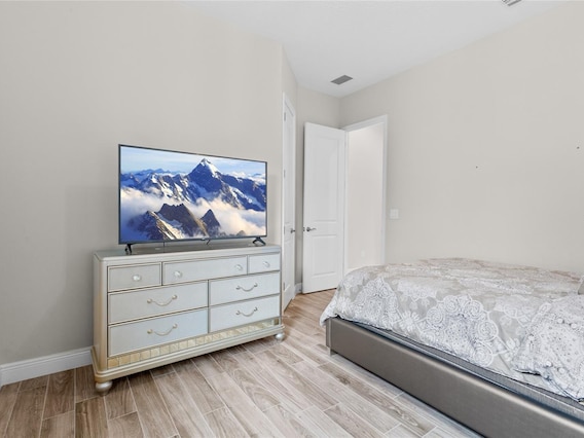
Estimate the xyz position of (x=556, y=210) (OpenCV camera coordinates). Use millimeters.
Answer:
(2250, -74, 2579)

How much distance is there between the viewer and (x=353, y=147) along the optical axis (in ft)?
18.3

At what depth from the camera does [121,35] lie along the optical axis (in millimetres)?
2342

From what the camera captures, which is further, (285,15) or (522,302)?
(285,15)

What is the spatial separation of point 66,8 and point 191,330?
2.41 meters

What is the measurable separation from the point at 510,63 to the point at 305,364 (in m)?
3.25

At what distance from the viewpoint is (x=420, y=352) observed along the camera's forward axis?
1.76 meters

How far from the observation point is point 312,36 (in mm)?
3038

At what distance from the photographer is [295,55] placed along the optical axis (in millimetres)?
3408

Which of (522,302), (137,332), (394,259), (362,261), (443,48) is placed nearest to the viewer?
(522,302)

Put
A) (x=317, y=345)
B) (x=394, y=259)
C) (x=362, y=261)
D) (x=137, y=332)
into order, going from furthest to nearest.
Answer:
(x=362, y=261) → (x=394, y=259) → (x=317, y=345) → (x=137, y=332)

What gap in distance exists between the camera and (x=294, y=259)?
4136 millimetres

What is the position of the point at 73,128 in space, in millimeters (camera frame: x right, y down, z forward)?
(-1546, -644, 2184)

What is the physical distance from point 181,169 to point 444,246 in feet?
9.30

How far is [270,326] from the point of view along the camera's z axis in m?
2.61

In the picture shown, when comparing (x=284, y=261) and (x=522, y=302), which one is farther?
(x=284, y=261)

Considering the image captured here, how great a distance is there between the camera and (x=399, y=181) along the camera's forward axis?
3855 millimetres

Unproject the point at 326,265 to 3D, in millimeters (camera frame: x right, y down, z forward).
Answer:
(489, 663, 4331)

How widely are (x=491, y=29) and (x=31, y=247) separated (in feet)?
14.0

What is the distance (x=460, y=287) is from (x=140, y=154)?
7.27 ft

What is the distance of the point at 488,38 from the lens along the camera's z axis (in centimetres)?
300

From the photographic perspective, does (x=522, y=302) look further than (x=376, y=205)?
No

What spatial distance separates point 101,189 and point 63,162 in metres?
0.28
